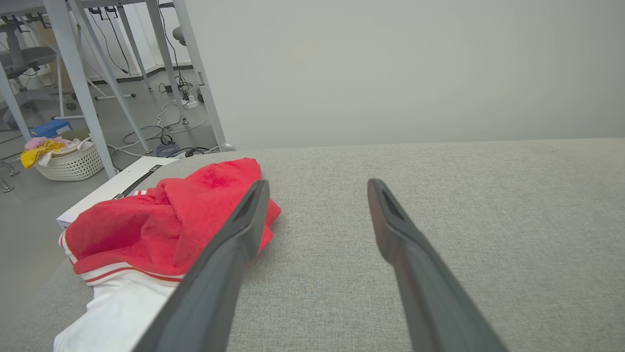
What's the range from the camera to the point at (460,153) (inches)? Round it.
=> 16 in
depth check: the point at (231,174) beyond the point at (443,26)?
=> no
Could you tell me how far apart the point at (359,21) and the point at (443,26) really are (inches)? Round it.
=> 7 in
